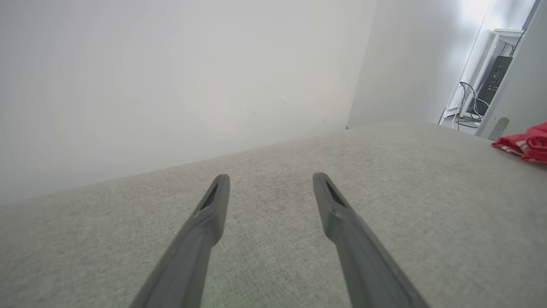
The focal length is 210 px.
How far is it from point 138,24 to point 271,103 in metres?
0.27

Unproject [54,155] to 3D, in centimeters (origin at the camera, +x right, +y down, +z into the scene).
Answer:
(-31.1, 1.1, 29.1)

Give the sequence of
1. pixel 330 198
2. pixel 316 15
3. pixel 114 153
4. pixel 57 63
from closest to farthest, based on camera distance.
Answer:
pixel 330 198
pixel 57 63
pixel 114 153
pixel 316 15

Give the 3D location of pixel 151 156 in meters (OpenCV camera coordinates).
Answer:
(-0.212, 0.015, 0.369)

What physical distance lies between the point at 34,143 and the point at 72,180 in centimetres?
7.2

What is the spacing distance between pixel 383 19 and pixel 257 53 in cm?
41.5

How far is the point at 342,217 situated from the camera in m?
0.08

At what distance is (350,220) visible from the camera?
74 millimetres

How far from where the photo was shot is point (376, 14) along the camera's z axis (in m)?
0.56

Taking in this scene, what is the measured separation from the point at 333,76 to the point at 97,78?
1.614 feet

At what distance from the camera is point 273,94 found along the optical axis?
18.48 inches

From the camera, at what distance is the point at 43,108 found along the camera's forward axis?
10.44 inches

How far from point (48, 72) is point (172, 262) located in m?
0.35

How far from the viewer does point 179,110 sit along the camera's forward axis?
368 mm

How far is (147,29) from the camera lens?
0.973 feet

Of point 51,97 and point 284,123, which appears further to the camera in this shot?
point 284,123

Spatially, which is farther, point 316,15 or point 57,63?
point 316,15

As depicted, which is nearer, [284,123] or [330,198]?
[330,198]

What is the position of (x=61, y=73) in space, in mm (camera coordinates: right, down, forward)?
(-273, -96, 262)

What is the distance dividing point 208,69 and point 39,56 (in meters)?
0.21

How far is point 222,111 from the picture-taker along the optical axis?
0.42 meters

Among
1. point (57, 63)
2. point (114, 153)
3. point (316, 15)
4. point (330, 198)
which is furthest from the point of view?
point (316, 15)

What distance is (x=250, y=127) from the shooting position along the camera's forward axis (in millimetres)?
469
